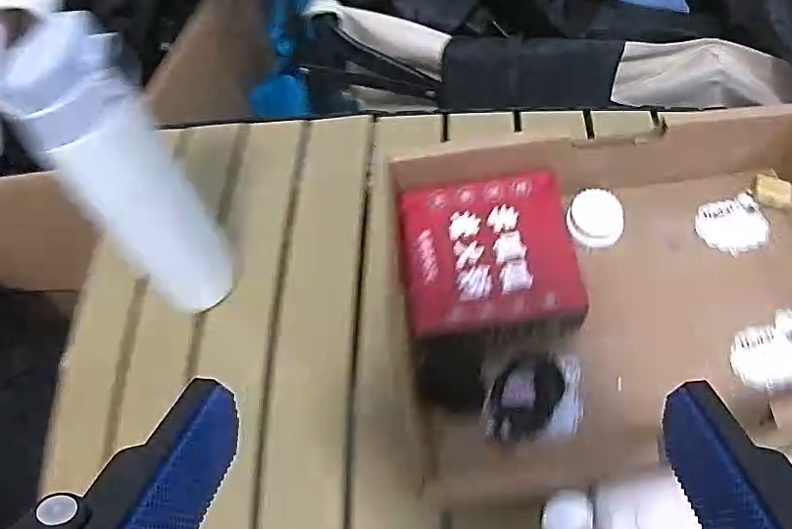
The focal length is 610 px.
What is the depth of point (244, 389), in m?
0.374
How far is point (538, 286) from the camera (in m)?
0.363
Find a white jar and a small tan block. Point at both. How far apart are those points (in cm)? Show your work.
White jar: at (594, 218), depth ≈ 40.6 cm
Small tan block: at (774, 186), depth ≈ 41.8 cm
Difference across the image ≈ 15.4 cm
Depth difference = 41.8 - 40.6 = 1.2 cm
Total distance = √(difference across the image² + depth difference²) = √(15.4² + 1.2²) = 15.4 cm
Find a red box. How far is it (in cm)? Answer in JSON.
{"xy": [486, 250], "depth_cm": 38.0}
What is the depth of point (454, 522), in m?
0.322
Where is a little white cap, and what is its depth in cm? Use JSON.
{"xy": [567, 519], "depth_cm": 31.0}
